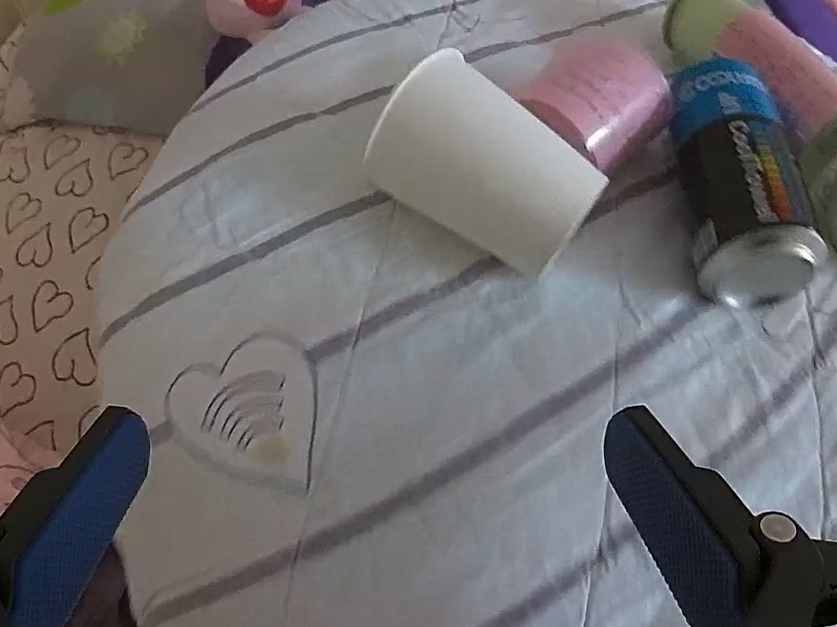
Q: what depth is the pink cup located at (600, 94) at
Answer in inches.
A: Roughly 8.8 in.
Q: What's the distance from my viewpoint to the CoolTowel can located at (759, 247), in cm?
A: Roughly 17.8 cm.
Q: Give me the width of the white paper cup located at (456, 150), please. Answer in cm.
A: Roughly 5.8 cm.
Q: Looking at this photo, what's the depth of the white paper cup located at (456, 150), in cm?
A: Roughly 20.6 cm.
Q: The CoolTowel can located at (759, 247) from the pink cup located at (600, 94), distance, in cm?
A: Roughly 9.7 cm.
